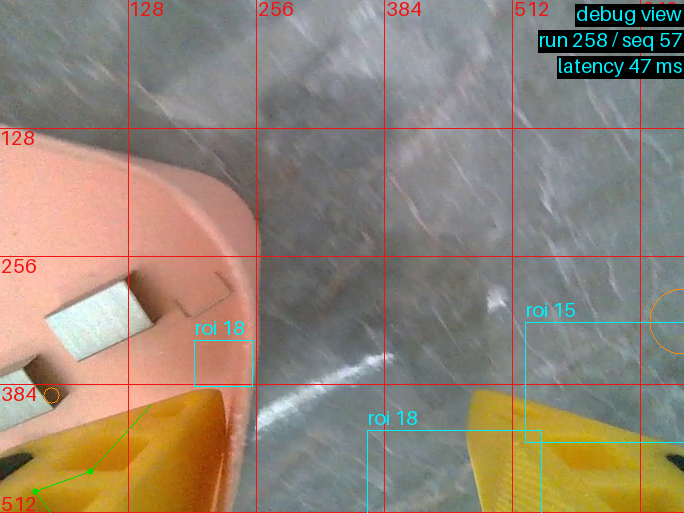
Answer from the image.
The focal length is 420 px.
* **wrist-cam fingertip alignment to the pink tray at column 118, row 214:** left 50 mm / up 41 mm
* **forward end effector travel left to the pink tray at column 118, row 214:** 16 mm
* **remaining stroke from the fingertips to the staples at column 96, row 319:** 9 mm
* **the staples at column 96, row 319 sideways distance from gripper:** left 57 mm
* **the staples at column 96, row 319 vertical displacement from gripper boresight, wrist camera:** up 18 mm
